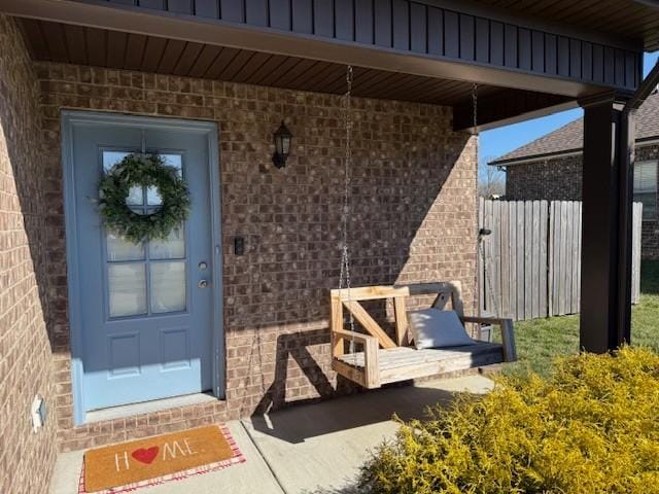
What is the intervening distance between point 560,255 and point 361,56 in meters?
5.86

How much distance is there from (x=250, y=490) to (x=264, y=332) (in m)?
1.28

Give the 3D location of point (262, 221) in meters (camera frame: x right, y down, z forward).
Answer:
(-0.53, -0.20, 3.83)

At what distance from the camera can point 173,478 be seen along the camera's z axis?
299cm

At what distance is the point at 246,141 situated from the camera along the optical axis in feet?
12.3

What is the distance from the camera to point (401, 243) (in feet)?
14.6

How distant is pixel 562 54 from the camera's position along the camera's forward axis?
10.1 ft

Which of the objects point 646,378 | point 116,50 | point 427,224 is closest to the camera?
point 646,378

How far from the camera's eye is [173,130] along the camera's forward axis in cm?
363

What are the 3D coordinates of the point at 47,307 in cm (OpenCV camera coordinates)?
(-183, 39, 317)

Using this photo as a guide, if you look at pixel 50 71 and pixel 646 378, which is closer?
pixel 646 378

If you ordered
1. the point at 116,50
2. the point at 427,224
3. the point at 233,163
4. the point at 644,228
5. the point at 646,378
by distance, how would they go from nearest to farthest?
the point at 646,378
the point at 116,50
the point at 233,163
the point at 427,224
the point at 644,228

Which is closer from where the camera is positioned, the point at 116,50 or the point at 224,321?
the point at 116,50

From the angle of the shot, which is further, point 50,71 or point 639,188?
point 639,188

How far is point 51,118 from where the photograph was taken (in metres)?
3.19

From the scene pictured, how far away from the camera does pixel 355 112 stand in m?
4.19

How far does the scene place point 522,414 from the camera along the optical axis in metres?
1.79

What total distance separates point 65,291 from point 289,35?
2.27 m

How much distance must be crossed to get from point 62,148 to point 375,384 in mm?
2589

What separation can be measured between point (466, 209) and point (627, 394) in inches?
115

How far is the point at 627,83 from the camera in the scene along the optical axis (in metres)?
3.37

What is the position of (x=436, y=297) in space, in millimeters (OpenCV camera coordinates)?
(996, 476, 4555)

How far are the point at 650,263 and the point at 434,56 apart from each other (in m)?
10.3
